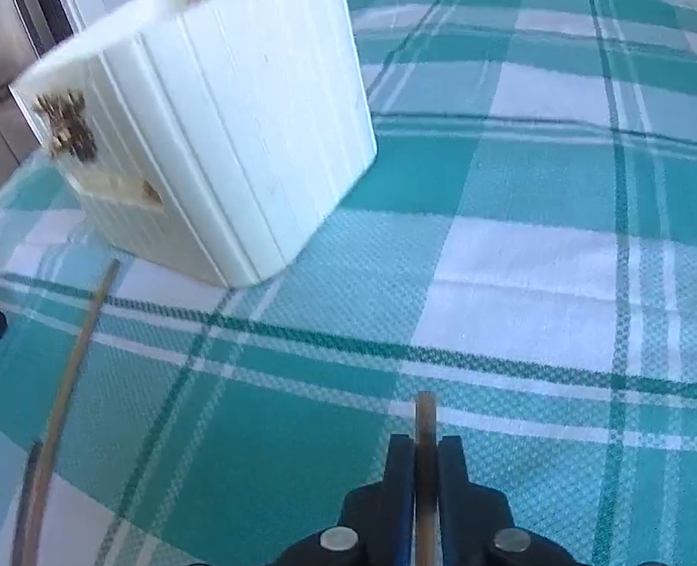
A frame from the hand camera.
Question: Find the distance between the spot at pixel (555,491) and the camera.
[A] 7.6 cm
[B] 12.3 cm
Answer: [B]

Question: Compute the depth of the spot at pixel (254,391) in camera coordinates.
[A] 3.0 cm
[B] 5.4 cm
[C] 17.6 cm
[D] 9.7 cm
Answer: [C]

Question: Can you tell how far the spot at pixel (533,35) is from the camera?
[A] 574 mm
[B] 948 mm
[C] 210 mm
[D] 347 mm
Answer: [D]

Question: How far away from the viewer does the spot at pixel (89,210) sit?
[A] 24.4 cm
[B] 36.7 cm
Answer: [A]

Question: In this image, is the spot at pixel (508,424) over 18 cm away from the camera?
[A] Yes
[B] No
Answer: [B]

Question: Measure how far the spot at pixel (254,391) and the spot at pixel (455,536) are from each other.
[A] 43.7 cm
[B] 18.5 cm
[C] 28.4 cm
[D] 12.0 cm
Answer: [D]

